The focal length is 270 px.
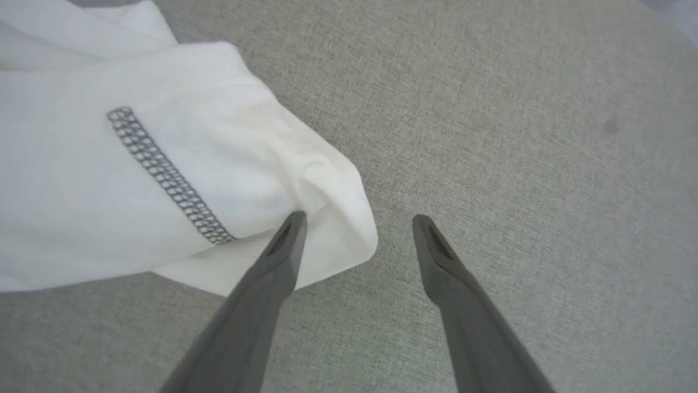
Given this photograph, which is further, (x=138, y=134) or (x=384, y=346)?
(x=384, y=346)

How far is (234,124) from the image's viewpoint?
3.92 inches

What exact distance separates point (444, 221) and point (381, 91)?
7.0 cm

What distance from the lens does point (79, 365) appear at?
4.07 inches

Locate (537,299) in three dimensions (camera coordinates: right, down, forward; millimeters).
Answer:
(100, 55, 138)

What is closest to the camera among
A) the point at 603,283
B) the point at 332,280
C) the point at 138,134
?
the point at 138,134

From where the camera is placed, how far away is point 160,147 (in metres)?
0.096

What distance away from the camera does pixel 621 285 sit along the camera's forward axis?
0.501 feet

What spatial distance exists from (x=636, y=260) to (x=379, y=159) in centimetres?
17.6

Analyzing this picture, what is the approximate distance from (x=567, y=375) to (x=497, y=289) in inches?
2.69

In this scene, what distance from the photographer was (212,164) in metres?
0.100

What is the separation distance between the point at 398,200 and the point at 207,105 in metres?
0.088

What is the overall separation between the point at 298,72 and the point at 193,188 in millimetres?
69

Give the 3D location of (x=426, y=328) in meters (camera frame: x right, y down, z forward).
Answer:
(0.037, 0.064, 0.126)

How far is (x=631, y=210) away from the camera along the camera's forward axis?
6.27 inches

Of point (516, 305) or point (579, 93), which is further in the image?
point (579, 93)

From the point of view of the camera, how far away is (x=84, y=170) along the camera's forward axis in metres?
0.093

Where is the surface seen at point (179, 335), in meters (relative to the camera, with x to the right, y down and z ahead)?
(-0.071, 0.059, 0.111)

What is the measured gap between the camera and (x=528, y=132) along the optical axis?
14.7cm

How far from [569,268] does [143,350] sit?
8.32 inches

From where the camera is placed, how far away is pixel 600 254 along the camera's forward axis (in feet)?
0.492

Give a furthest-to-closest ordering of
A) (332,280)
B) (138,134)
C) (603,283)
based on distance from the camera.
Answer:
(603,283)
(332,280)
(138,134)
